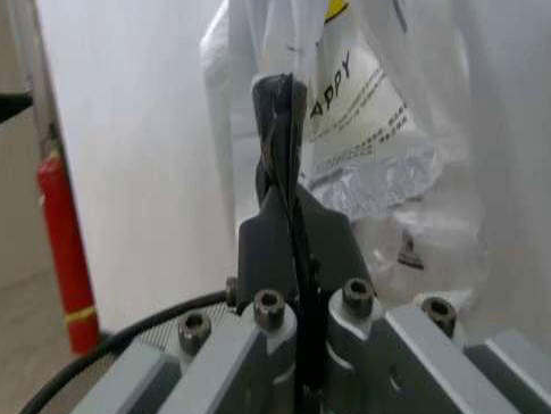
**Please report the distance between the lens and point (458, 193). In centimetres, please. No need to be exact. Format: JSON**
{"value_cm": 36}

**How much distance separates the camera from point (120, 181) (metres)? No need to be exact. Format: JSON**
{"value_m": 0.82}

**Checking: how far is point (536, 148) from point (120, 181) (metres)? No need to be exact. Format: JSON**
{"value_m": 0.75}

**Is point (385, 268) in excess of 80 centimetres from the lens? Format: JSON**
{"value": false}

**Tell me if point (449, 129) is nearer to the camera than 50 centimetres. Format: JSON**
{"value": true}

